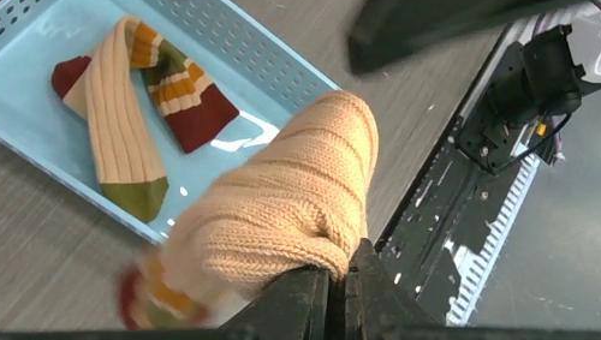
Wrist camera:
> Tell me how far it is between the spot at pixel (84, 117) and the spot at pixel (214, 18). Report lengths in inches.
5.8
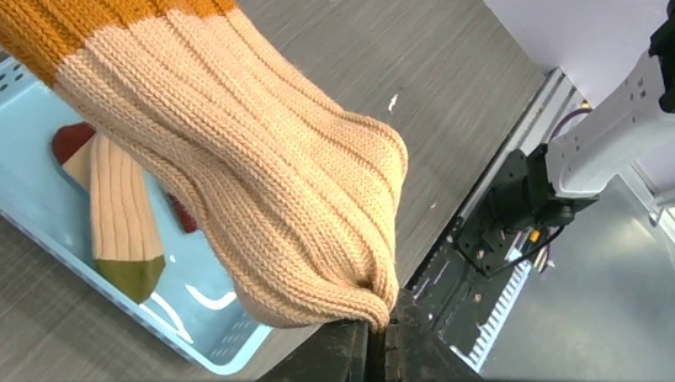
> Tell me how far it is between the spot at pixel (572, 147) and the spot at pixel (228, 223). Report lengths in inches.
19.2
